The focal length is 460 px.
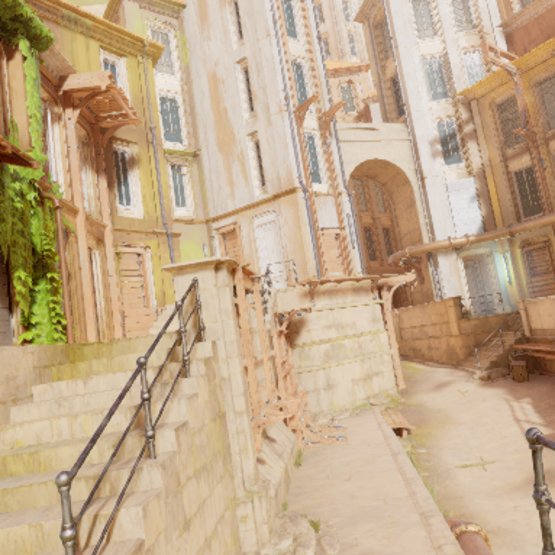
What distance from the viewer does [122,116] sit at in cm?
1792

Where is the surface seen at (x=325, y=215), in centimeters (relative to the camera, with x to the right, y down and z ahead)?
(237, -300, 2199)

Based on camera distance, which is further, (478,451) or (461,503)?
(478,451)

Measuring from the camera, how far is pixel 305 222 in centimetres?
2082

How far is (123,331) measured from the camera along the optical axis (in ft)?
56.2

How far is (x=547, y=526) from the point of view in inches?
103

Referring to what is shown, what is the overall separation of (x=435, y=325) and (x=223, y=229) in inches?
472

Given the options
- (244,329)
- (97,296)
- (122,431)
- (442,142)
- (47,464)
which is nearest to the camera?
(47,464)

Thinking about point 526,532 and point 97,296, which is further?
point 97,296

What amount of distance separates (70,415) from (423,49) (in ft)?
88.9

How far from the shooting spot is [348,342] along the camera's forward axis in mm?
18283

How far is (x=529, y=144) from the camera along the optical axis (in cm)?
2239

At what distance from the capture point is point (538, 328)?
1699cm

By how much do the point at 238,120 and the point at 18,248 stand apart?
14.8 metres

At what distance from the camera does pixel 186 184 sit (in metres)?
24.6

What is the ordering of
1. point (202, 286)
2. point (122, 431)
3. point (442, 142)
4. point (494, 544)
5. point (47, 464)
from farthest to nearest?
point (442, 142), point (494, 544), point (202, 286), point (122, 431), point (47, 464)

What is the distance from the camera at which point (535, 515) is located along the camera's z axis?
9.28 m

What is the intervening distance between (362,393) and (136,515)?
15.2m

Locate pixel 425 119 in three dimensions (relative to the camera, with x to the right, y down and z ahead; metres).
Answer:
(8.33, -8.85, 25.16)

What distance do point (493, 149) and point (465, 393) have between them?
14.0 m

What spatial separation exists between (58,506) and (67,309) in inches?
333

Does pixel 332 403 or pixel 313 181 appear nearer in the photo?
pixel 332 403

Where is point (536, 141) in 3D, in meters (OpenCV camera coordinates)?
(12.99, -6.82, 21.95)
